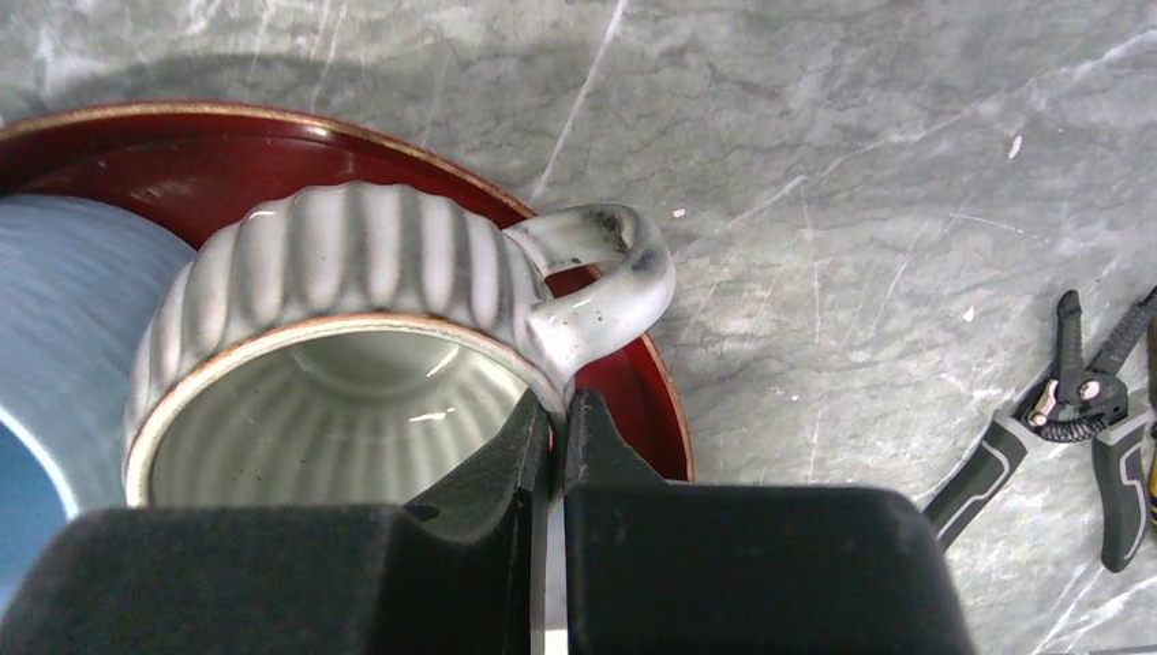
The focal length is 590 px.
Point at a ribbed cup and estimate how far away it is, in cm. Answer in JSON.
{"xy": [343, 273], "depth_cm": 10.7}
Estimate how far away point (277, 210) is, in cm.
11.9
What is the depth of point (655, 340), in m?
0.230
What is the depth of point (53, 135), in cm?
15.7
